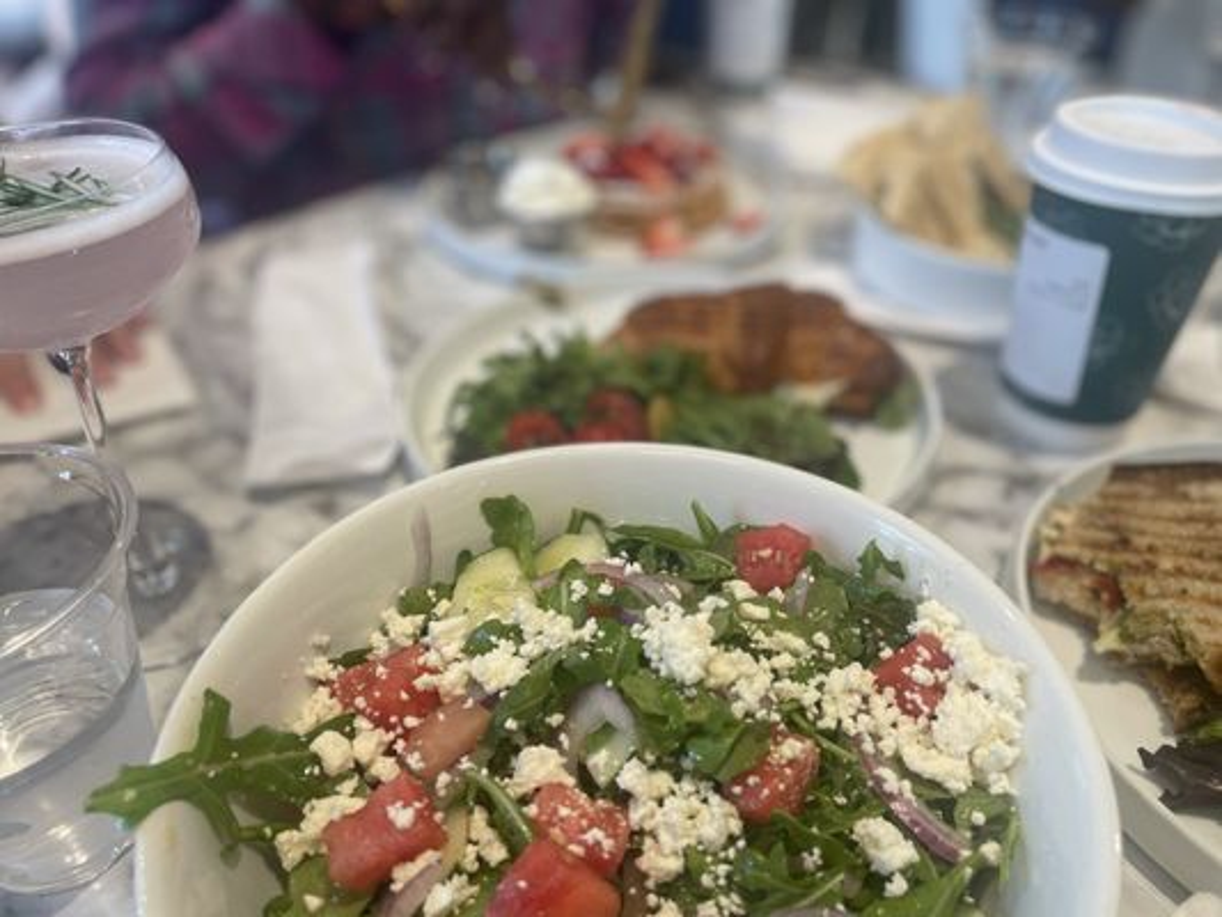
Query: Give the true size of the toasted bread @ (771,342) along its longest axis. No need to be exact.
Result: ~13 centimeters.
